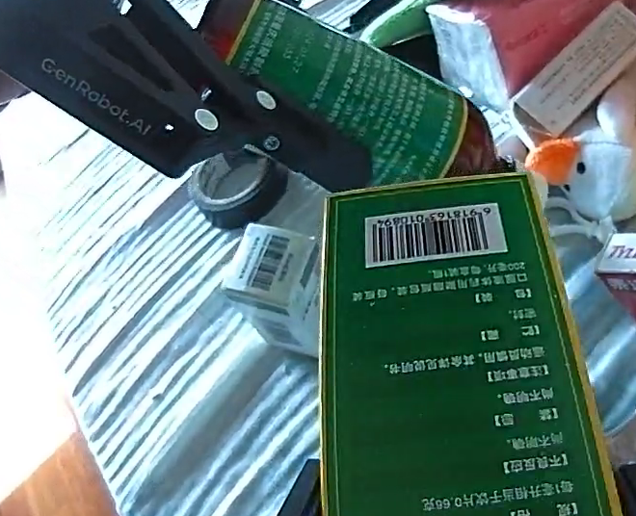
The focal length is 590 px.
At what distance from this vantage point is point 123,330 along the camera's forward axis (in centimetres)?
32.9

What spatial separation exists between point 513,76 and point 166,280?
0.698 ft

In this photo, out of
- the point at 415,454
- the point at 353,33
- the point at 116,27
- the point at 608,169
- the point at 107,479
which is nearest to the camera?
the point at 415,454

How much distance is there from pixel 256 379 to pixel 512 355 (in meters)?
0.190

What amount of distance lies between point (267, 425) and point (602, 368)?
6.02 inches

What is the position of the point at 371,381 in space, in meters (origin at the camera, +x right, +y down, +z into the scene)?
(0.010, 0.024, 0.112)

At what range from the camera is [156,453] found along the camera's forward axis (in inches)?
11.16

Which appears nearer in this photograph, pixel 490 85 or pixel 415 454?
pixel 415 454

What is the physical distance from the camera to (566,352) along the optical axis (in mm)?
106

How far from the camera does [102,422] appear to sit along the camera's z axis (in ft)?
1.006

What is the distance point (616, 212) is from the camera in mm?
236

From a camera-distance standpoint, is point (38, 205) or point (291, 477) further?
point (38, 205)

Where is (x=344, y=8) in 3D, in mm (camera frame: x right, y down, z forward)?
(11, -188, 424)

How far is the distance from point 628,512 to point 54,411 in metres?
1.664

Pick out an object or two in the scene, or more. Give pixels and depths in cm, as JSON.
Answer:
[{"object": "green box", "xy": [480, 481], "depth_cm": 9.4}]

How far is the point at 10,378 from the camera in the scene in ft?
5.338

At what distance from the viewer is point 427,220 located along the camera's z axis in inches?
5.30

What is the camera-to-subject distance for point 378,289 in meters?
0.125
